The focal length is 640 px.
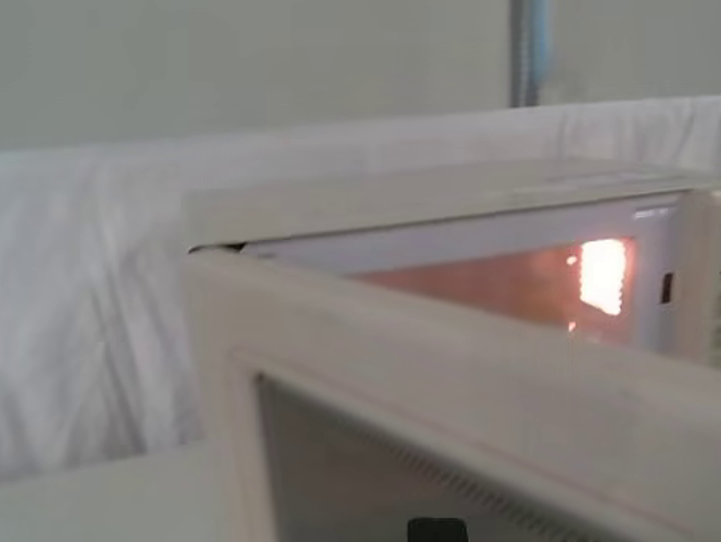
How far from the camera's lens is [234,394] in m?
0.340

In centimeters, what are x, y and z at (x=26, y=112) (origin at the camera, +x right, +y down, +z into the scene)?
(-41.3, -19.5, 81.8)

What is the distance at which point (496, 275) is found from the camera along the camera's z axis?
1.323ft

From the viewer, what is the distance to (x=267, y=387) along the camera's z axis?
0.317 meters

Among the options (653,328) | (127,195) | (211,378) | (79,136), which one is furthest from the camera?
(79,136)

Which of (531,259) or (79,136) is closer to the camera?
(531,259)

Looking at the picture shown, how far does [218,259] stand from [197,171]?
1.174ft

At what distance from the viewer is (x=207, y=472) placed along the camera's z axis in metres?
0.596

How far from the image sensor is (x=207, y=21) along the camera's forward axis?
2.835ft

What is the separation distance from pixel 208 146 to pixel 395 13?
1.320 feet

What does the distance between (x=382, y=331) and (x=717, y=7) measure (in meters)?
1.117

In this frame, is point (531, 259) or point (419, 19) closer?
point (531, 259)

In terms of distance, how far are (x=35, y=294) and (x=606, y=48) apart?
0.907m

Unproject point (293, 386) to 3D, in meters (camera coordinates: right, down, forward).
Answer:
(-0.031, 0.054, 0.295)

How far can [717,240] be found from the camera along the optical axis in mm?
437

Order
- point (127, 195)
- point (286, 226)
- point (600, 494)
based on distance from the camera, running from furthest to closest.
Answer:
point (127, 195) → point (286, 226) → point (600, 494)

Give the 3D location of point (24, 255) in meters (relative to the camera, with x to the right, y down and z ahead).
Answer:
(-0.325, -0.015, 0.634)

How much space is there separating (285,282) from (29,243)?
1.480 feet

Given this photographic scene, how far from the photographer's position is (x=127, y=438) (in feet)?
2.284

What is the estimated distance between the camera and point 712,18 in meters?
1.060

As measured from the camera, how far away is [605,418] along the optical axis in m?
0.171

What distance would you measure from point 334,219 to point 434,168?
0.312 m

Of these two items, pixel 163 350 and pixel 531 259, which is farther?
pixel 163 350
